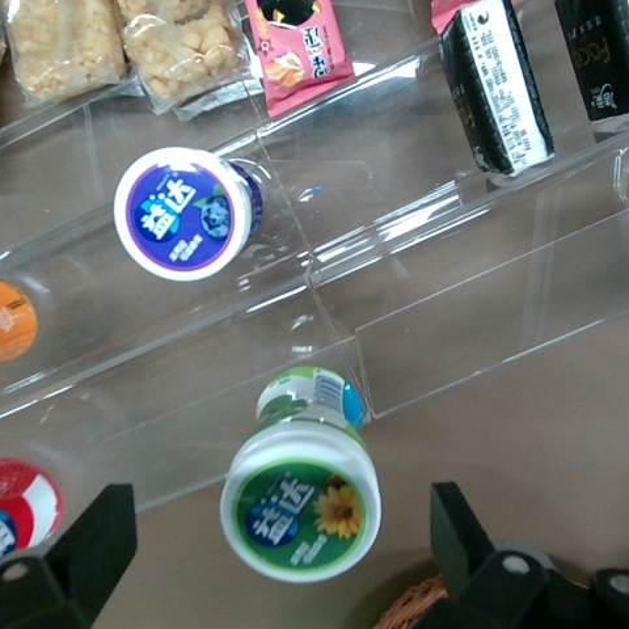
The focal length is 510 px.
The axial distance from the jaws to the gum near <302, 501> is 1.2 centimetres.
